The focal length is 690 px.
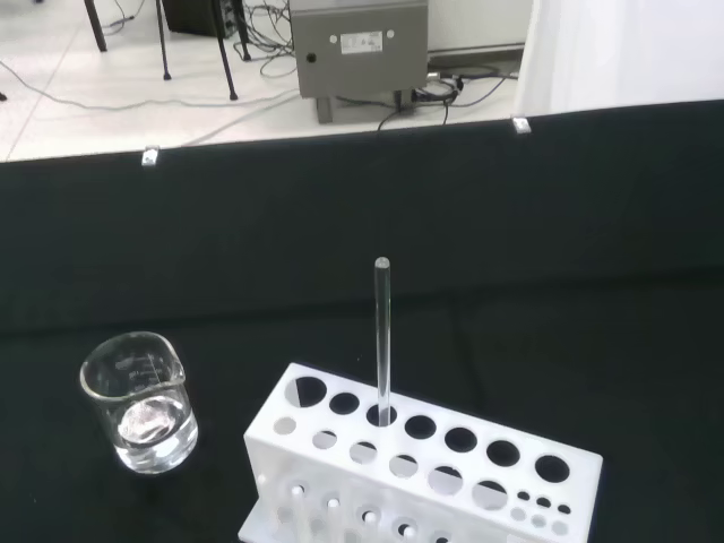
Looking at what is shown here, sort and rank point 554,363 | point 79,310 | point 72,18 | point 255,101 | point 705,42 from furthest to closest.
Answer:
point 72,18, point 255,101, point 705,42, point 79,310, point 554,363

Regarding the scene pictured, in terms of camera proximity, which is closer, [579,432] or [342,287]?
[579,432]

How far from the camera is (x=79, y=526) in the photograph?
522 millimetres

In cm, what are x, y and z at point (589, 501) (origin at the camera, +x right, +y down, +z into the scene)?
(13.7, 14.0, 42.4)

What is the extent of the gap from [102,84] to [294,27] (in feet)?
3.174

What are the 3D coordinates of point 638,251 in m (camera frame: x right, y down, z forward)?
(0.288, -0.022, 0.735)

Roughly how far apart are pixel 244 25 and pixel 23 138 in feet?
3.252

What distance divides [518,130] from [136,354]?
0.602 m

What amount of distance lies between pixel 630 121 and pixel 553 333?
42.6 cm

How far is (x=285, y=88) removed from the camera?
2657 millimetres

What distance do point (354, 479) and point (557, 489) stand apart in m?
0.127

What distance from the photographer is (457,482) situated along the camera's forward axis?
464 millimetres

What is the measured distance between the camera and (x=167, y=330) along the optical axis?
673mm

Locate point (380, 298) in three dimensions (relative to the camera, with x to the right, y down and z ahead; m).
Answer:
(0.008, 0.014, 0.374)

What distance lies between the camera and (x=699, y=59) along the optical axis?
3.590 feet

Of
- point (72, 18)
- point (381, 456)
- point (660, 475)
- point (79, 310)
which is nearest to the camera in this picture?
point (381, 456)

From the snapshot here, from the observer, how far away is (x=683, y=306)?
2.206 feet

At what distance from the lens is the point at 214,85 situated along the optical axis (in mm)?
2696

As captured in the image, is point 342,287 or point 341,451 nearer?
point 341,451

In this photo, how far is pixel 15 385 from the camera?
63.0 centimetres

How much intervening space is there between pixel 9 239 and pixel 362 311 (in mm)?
424

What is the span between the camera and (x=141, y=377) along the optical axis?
0.565 metres

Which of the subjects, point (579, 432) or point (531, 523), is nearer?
point (531, 523)
